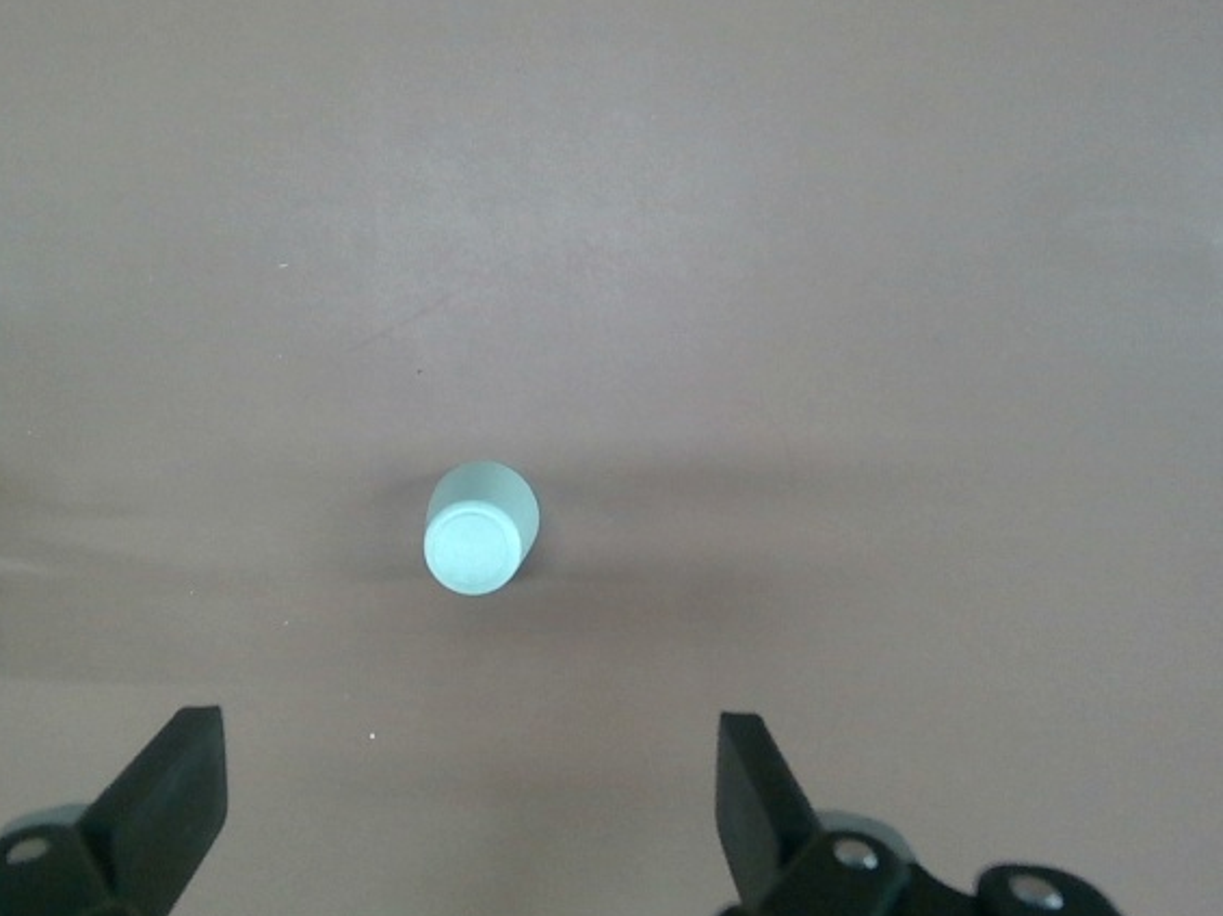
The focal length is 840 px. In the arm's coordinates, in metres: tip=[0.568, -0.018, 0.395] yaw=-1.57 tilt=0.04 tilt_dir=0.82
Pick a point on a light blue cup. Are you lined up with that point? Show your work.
Light blue cup: pixel (483, 512)
Where the gripper would land: (530, 463)
Offset right in the picture ≈ -0.024 m
Offset up in the picture ≈ -0.016 m
Picture right, in the arm's axes = (cos(yaw), sin(yaw)) = (cos(-1.57), sin(-1.57)) = (0.001, -1.000)
Picture up, in the arm's axes = (-sin(yaw), cos(yaw)) = (1.000, 0.001)
Move = offset right × picture right + offset up × picture up = -0.024 × (0.001, -1.000) + (-0.016) × (1.000, 0.001) = (-0.016, 0.024) m
Goal = tip + move = (0.568, -0.018) + (-0.016, 0.024) = (0.552, 0.006) m
Length of the move = √((-0.016)² + 0.024²) = 0.029 m
Lined up (within 0.02 m)? 0.029 ≥ 0.02, so no
